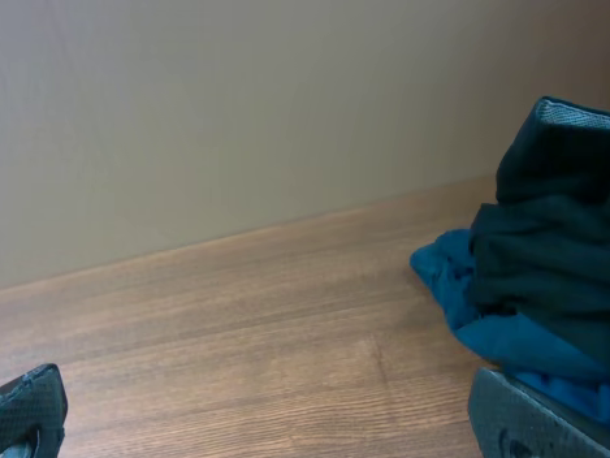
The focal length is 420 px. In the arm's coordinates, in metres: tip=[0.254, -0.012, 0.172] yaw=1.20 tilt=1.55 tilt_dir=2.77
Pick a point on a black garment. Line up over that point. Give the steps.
Black garment: pixel (585, 234)
Spot straight below the gripper: below the image
Gap right in the image ≈ 0.152 m
Gap up in the image ≈ 0.128 m
Image right, in the arm's axes = (cos(yaw), sin(yaw)) = (cos(1.20), sin(1.20)) = (0.362, 0.932)
Image up, in the arm's axes = (-sin(yaw), cos(yaw)) = (-0.932, 0.362)
Move = gap right * image right + gap up * image up = 0.152 * (0.362, 0.932) + 0.128 * (-0.932, 0.362) = (-0.064, 0.188) m
Target = tip + move = (0.254, -0.012) + (-0.064, 0.188) = (0.190, 0.176) m
Distance to move = sqrt((-0.064)^2 + 0.188^2) = 0.199 m
Lined up to begin with (within 0.02 m)? 0.199 >= 0.02, so no
